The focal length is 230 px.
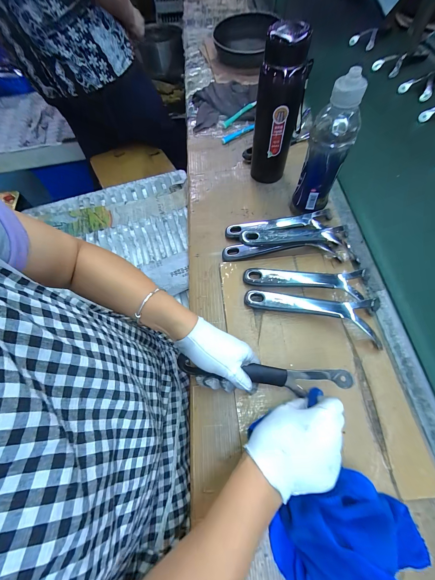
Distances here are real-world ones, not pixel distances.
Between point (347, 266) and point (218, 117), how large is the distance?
56.4 centimetres

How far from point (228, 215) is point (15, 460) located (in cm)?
47.3

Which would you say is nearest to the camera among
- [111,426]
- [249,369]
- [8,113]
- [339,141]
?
[111,426]

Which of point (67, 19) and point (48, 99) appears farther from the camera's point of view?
point (48, 99)

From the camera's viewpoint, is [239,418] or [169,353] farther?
[169,353]

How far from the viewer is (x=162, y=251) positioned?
670mm

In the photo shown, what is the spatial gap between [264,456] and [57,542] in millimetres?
188

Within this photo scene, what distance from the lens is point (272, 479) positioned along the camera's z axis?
239 mm

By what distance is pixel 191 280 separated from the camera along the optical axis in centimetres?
43.5

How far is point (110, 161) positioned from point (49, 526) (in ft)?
3.623

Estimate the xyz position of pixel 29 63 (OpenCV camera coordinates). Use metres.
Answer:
(-0.565, -0.682, 0.688)

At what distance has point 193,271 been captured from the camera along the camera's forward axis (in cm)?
44.2

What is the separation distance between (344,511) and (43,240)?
17.98 inches

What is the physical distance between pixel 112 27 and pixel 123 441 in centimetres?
104.2

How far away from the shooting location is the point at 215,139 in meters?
0.621

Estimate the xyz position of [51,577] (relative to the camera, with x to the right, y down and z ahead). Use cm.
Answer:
(-9.4, 16.3, 12.9)

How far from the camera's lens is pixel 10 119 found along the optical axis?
1261 mm

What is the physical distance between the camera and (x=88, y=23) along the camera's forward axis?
0.643m

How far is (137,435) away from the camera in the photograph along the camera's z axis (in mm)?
227

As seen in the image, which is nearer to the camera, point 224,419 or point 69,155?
point 224,419

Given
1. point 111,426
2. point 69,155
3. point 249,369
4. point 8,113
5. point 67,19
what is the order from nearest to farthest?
point 111,426, point 249,369, point 67,19, point 69,155, point 8,113

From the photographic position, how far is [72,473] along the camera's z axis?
0.489 ft

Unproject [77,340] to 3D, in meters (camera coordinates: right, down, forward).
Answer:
(-0.121, 0.043, 0.197)
